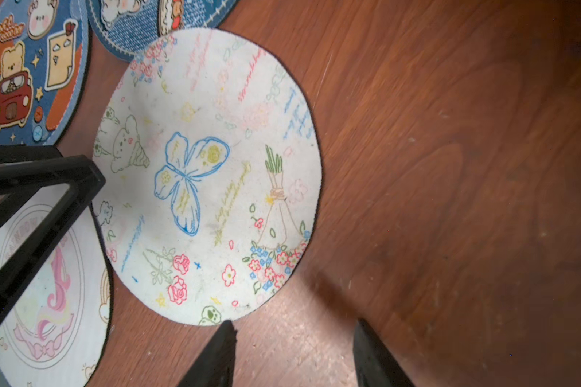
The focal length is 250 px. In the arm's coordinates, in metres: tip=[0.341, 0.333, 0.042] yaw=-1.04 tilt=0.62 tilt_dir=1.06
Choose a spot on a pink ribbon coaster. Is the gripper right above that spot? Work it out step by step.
Pink ribbon coaster: pixel (53, 302)
Where the gripper would land: (319, 308)
Error right in the picture ≈ -0.218 m
Error up in the picture ≈ -0.023 m, after correcting for the viewing angle (in raw pixels, the point is above the landing spot)
Picture right, in the arm's axes = (cos(yaw), sin(yaw)) = (cos(-1.04), sin(-1.04)) = (0.506, -0.862)
Picture up, in the arm's axes = (-sin(yaw), cos(yaw)) = (0.862, 0.506)
Move = error right × picture right + error up × picture up = -0.218 × (0.506, -0.862) + (-0.023) × (0.862, 0.506) = (-0.130, 0.176) m
Goal = tip + move = (0.341, 0.333) + (-0.130, 0.176) = (0.211, 0.509) m
Distance to move = √((-0.130)² + 0.176²) = 0.219 m
Lined up (within 0.02 m)? 0.219 ≥ 0.02, so no
